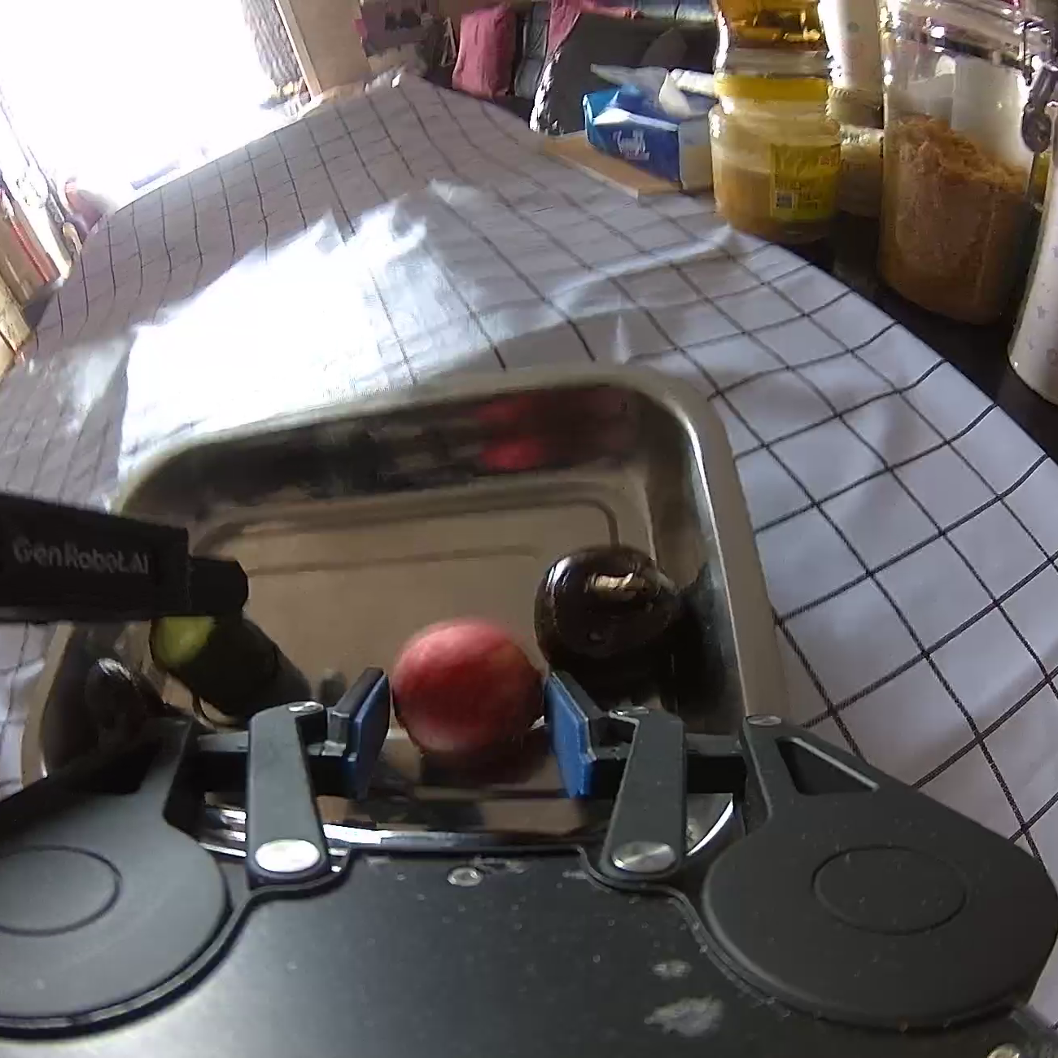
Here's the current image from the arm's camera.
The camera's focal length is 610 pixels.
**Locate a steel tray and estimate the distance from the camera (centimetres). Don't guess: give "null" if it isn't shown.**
(714,456), 17.6 cm

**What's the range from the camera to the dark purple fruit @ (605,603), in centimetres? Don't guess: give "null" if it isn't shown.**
16.1 cm

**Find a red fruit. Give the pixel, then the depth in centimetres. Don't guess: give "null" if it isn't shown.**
(466,692), 12.8 cm

